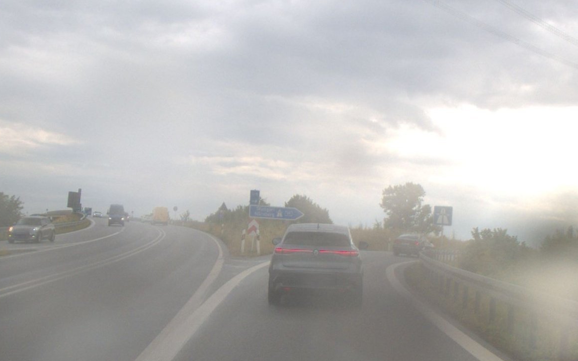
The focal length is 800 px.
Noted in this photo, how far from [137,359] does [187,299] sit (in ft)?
22.2

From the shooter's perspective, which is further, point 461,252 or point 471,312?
point 461,252

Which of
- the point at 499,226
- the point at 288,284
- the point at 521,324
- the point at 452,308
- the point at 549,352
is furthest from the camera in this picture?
the point at 499,226

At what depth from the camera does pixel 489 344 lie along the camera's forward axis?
1048 centimetres

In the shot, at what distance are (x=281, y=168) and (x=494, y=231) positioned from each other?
10.2 metres

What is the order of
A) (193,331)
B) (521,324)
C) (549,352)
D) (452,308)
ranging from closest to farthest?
(549,352) < (193,331) < (521,324) < (452,308)

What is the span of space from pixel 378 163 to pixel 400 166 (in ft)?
3.30

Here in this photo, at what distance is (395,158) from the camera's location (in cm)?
3650

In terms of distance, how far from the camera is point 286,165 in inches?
1489

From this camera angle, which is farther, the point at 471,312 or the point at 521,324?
the point at 471,312

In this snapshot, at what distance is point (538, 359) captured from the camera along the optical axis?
9.50 meters

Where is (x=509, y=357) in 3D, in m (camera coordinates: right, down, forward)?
(2.64, 2.02, 9.45)

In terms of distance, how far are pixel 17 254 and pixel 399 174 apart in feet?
54.7

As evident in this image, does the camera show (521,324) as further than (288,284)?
No

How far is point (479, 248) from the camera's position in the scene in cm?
3563

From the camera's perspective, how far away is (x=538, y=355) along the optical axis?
9904 millimetres

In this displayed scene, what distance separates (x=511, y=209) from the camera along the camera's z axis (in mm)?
35355

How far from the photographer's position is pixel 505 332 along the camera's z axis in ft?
39.3

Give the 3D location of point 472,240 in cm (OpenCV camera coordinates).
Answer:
(886, 273, 3837)

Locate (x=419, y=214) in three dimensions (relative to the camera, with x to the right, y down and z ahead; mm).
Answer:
(5935, 1478, 36243)

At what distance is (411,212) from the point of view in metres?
36.3

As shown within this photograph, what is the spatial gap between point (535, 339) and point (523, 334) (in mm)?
643

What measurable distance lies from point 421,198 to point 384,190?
168cm
